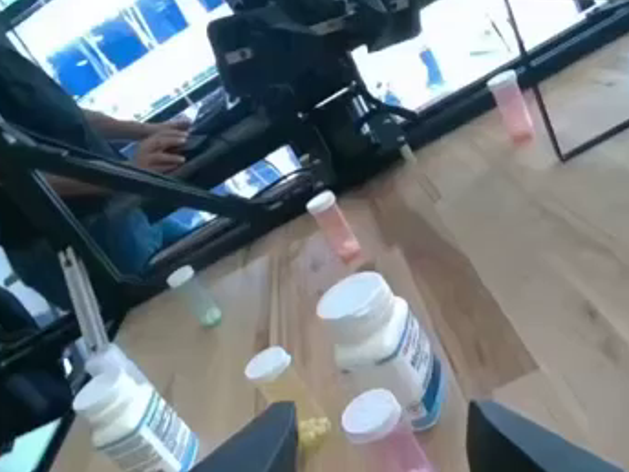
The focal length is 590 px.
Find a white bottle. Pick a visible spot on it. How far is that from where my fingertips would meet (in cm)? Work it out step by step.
Where the fingertips would meet: at (393, 425), depth ≈ 10.9 cm
White bottle: at (143, 438), depth ≈ 37.1 cm
Forward = object depth - fingertip depth = 37.1 - 10.9 = 26.2 cm
Right of the fingertips ≈ -13.1 cm
Down from the fingertips ≈ 5.3 cm
Total distance = √(forward² + right² + down²) = √(26.2² + (-13.1)² + 5.3²) = 29.8 cm
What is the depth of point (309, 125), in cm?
69.3
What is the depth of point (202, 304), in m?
0.60
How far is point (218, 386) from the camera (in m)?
0.49
